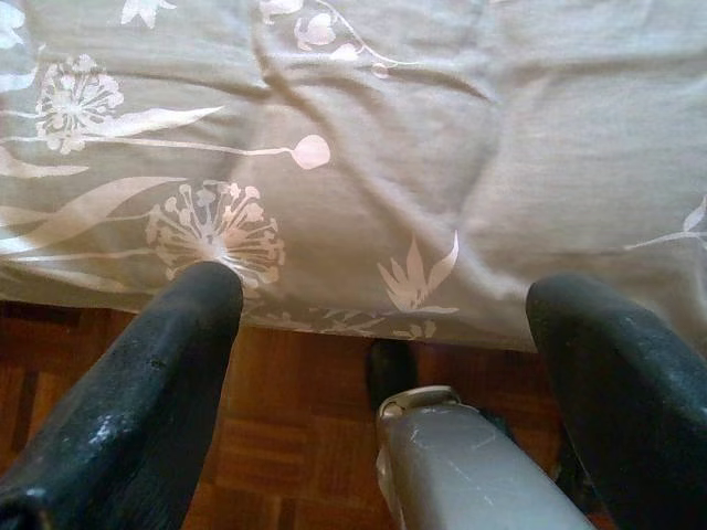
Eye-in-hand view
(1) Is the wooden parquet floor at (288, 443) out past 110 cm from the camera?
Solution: No
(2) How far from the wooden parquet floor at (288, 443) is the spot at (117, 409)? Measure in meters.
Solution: Just about 0.673 m.
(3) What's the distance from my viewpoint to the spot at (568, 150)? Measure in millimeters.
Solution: I'd estimate 236 mm.
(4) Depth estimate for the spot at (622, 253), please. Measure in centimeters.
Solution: It's 23.7 cm away.
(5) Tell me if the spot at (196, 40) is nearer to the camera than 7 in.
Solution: No
